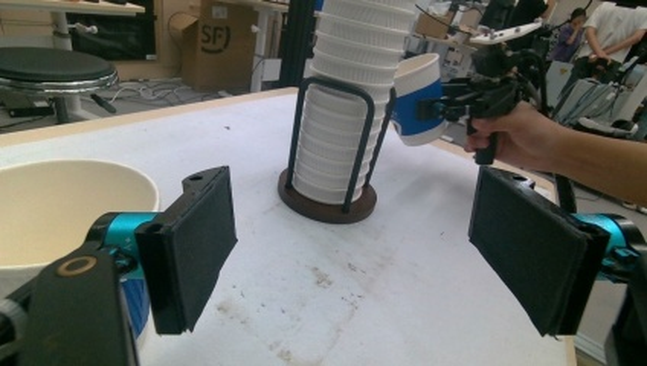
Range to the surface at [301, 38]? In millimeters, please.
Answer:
about 1383 mm
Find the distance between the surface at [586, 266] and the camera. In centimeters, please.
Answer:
about 6.3 cm
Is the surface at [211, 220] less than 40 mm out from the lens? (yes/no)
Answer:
no
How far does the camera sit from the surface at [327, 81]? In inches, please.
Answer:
about 10.8 in
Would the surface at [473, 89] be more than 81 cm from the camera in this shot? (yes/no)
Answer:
no
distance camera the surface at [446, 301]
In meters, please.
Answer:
about 0.262 m
